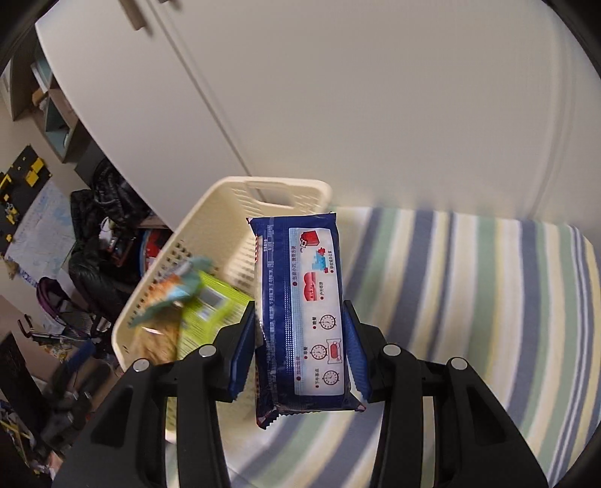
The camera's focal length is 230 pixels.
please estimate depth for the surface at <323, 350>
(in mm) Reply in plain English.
Around 96 mm.
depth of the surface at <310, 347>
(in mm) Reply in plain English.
Roughly 96 mm from the viewpoint.
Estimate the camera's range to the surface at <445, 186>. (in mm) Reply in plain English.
Maybe 243 mm.
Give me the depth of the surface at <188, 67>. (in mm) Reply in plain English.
Approximately 207 mm.
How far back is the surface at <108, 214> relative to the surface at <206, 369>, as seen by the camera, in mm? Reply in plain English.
About 669 mm further away.
